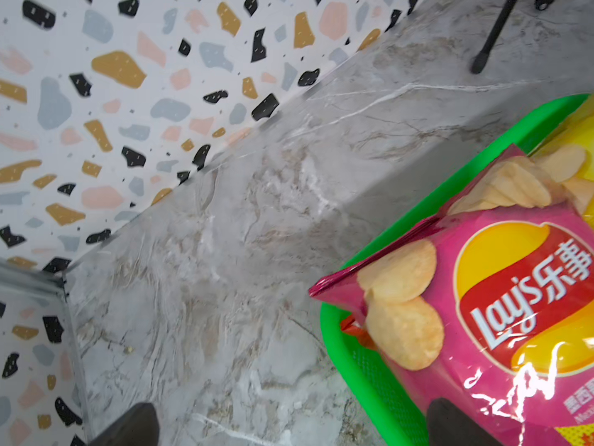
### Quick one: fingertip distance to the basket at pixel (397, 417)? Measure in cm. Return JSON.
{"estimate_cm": 19.6}

